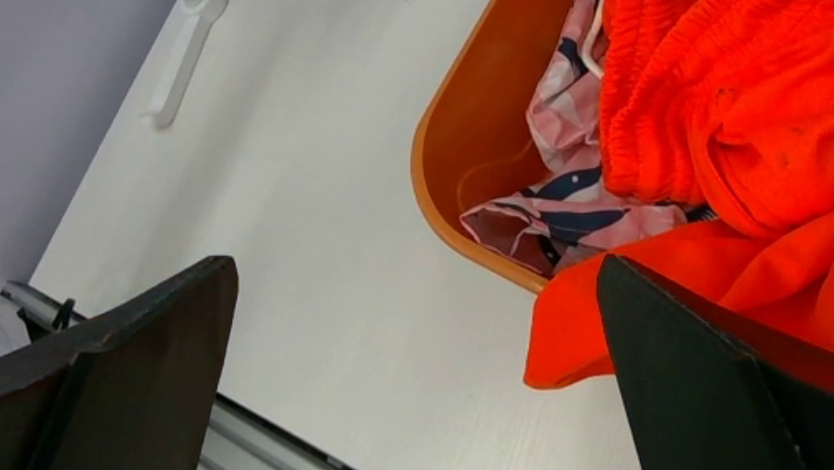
Tell the distance of the fingers tips to the basket located at column 490, row 132. Use cm. Answer: That's about 27.3 centimetres.
Fingertips: closer than 14 centimetres to the orange shorts located at column 778, row 45? True or false? Answer: False.
